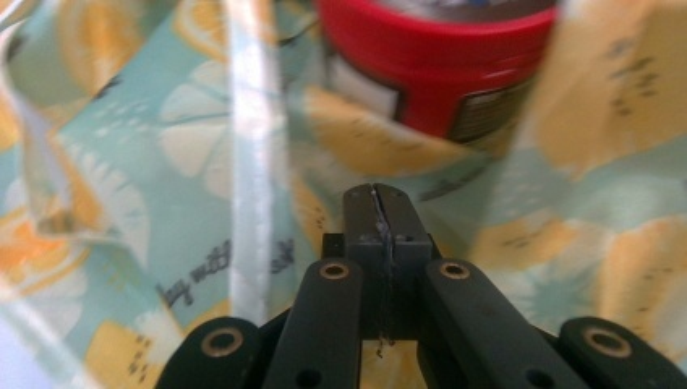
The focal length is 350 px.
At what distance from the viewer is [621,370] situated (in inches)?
2.02

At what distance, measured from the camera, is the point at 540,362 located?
1.91 inches

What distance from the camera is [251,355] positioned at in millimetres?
53

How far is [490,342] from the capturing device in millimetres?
53

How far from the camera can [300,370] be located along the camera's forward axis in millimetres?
49

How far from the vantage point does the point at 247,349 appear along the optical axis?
0.175ft

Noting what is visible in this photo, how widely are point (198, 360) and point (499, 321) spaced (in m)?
0.047

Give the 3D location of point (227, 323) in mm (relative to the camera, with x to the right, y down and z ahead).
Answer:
(-19, 21, 57)

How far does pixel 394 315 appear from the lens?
0.080 metres

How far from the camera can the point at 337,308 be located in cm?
6.0

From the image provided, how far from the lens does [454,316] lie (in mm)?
60

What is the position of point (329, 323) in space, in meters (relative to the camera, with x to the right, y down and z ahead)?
(-0.002, 0.021, 0.057)

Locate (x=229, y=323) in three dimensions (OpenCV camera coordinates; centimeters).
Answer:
(-1.8, 2.1, 5.7)
